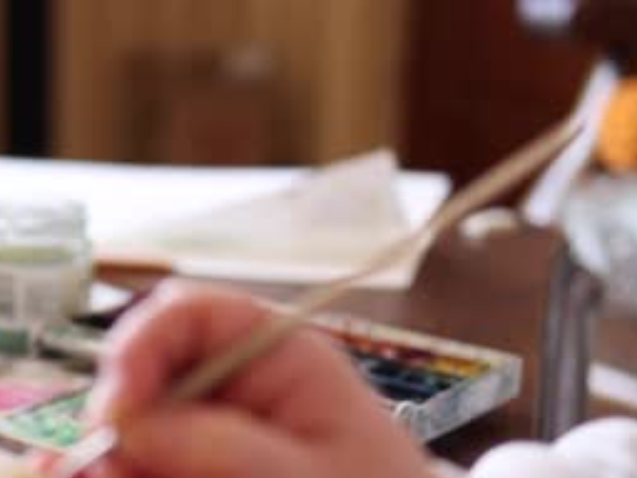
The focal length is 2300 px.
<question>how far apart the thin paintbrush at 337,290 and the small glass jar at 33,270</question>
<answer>35.3 cm</answer>
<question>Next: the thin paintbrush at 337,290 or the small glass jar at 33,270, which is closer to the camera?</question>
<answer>the thin paintbrush</answer>
